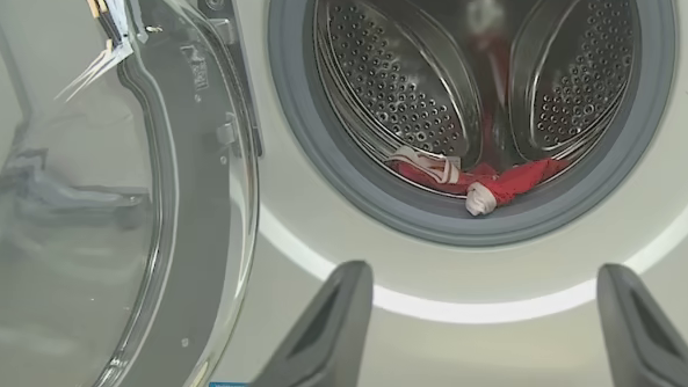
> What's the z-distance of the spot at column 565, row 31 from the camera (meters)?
About 0.748 m.
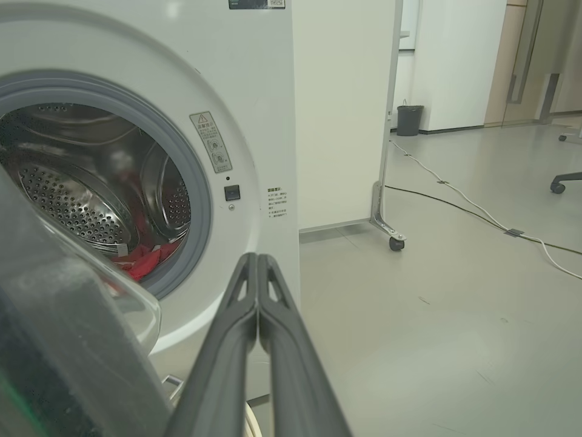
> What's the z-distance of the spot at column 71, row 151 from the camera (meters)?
About 0.608 m.
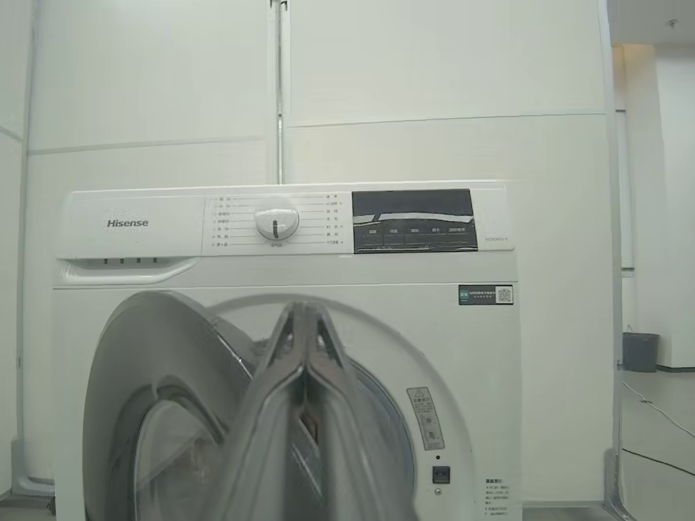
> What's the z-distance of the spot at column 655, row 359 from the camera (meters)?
About 2.917 m.
